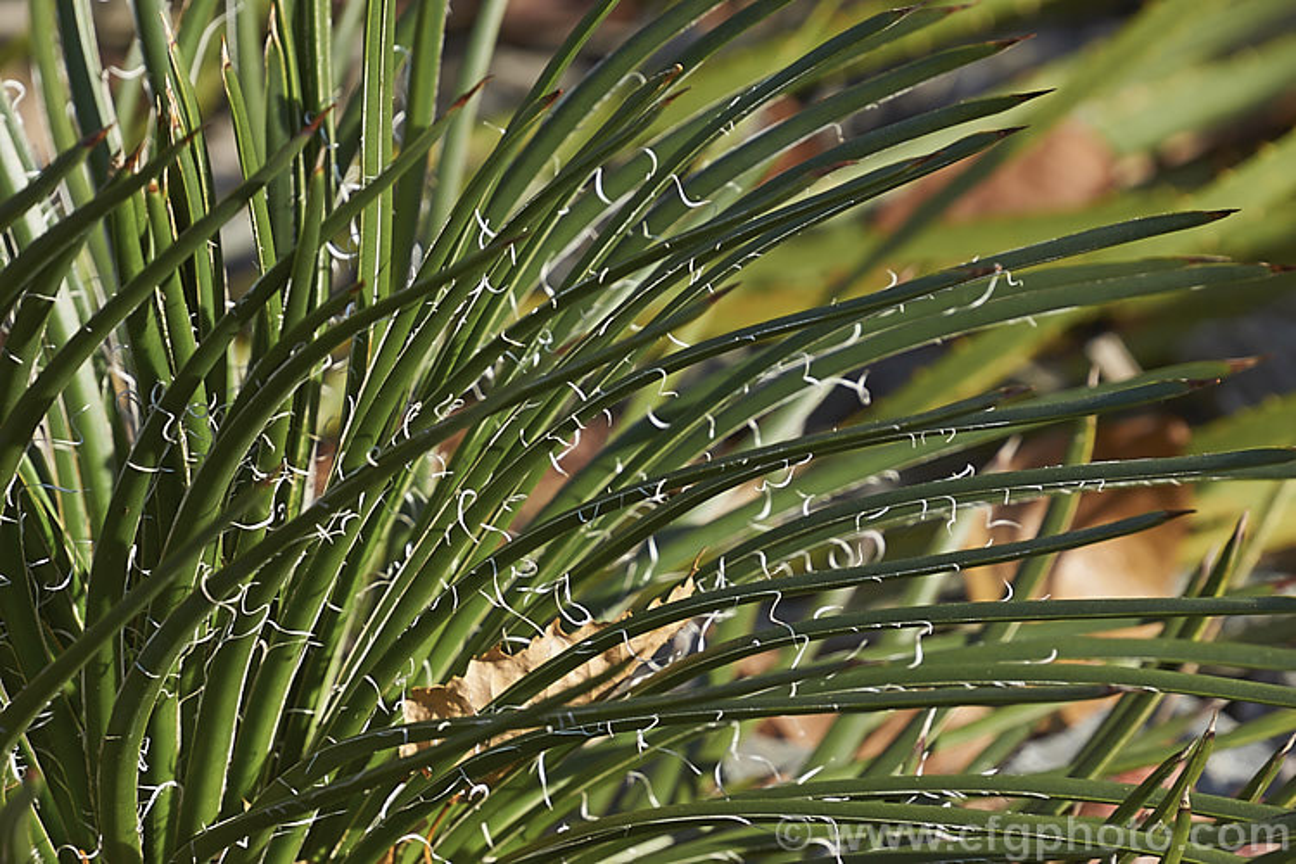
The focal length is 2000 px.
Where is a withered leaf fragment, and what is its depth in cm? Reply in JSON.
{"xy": [529, 659], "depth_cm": 57.4}
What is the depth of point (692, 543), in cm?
65.2
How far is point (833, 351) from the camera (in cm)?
60.9
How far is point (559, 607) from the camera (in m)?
0.559
